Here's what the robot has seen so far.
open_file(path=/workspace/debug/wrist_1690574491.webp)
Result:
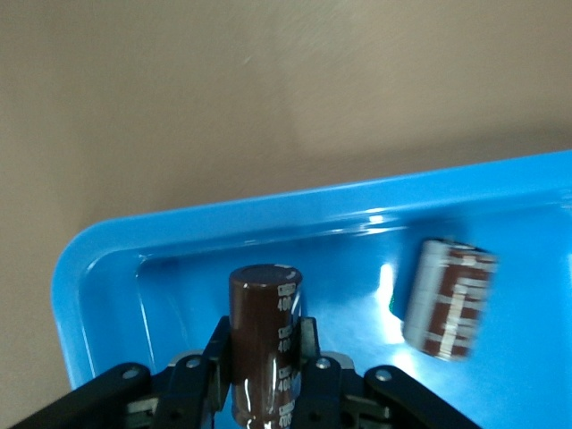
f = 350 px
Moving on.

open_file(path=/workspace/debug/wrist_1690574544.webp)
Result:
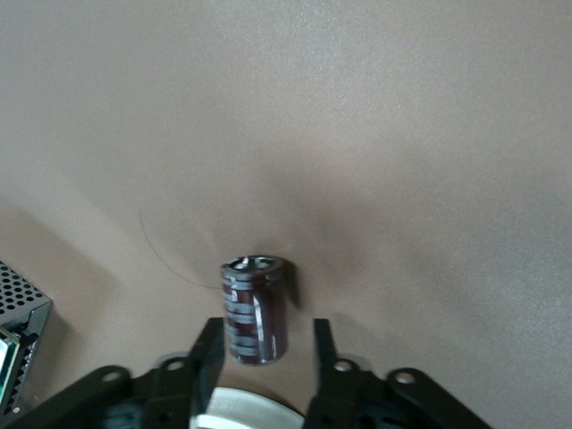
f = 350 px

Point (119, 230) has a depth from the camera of 19.4 cm.
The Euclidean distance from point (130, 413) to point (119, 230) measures 11.4 cm.
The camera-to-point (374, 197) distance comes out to 15.4 cm.
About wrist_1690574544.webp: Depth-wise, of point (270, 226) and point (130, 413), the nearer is point (130, 413).
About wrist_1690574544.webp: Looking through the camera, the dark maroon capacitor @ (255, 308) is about 14.1 cm away.
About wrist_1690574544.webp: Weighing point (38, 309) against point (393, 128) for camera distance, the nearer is point (393, 128).
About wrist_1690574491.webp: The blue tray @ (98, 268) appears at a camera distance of 14.8 cm.
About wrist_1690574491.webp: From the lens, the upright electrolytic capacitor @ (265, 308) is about 12.6 cm away.
